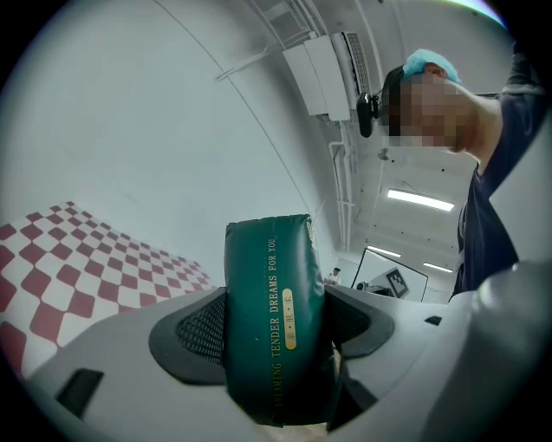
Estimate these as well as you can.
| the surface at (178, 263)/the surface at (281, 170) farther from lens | surface at (281, 170) |
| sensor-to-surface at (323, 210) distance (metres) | 2.94 |
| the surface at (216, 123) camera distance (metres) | 0.82 |
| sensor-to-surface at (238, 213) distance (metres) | 1.21 |
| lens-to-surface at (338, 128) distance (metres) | 1.50 |
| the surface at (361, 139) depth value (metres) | 2.02 |
